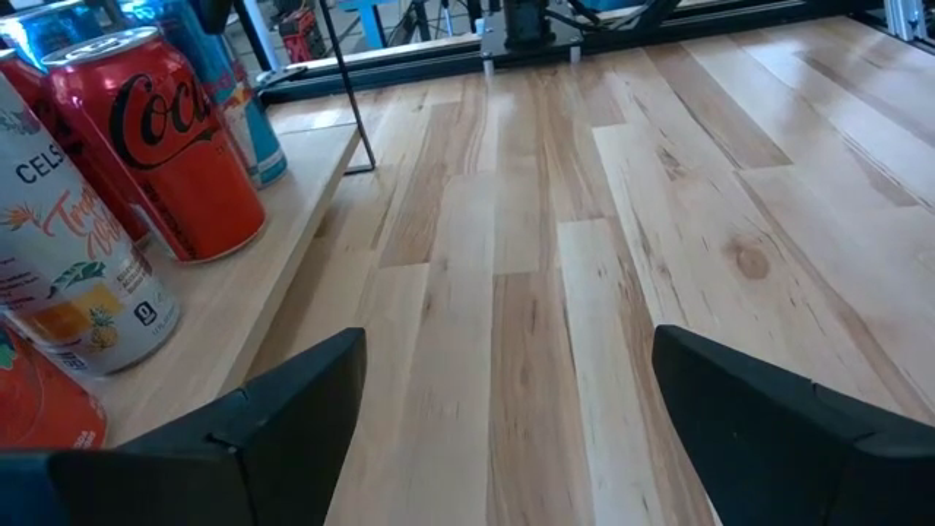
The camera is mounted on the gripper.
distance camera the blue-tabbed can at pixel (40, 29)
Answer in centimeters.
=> 28.8 centimeters
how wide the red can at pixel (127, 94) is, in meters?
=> 0.053 meters
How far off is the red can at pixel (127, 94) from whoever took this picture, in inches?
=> 8.8 inches
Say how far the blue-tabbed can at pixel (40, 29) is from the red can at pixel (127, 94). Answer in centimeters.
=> 13.4 centimeters
